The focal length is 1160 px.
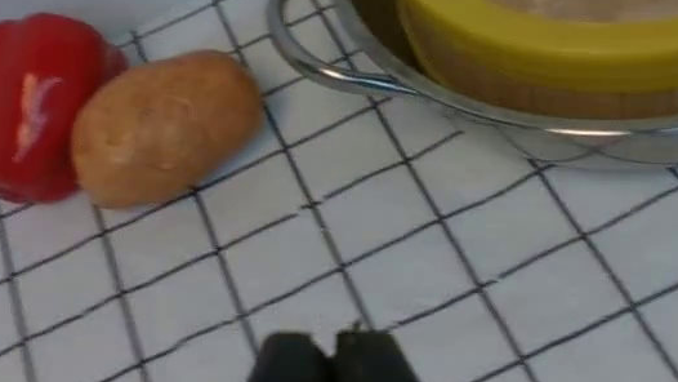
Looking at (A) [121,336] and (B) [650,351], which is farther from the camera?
(A) [121,336]

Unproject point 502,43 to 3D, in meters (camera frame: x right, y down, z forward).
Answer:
(0.060, -0.055, 0.430)

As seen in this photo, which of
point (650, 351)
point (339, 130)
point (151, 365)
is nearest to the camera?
point (650, 351)

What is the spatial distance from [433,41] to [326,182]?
0.091 m

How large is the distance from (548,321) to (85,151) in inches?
8.27

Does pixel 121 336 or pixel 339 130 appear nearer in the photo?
pixel 121 336

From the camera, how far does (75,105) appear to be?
20.55 inches

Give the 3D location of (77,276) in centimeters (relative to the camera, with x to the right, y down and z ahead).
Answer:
(-11.8, 3.9, 52.7)

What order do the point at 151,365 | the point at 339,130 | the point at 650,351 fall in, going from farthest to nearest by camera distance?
the point at 339,130, the point at 151,365, the point at 650,351

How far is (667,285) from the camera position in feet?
1.492

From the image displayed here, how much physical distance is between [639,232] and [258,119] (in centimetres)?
17.5

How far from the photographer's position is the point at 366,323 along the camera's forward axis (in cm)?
47.6

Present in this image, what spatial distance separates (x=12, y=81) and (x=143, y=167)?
7.6 centimetres

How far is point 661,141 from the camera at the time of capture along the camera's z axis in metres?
0.432

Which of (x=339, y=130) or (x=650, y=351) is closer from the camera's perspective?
(x=650, y=351)

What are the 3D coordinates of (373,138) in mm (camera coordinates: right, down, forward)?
(16, -24, 532)

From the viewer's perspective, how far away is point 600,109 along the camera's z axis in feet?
1.447

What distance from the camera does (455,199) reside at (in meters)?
0.502

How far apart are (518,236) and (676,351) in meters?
0.079

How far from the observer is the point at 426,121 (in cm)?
53.0

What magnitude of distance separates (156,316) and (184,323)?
0.014m

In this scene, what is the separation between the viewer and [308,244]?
0.506 m

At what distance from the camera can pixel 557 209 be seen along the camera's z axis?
485 millimetres
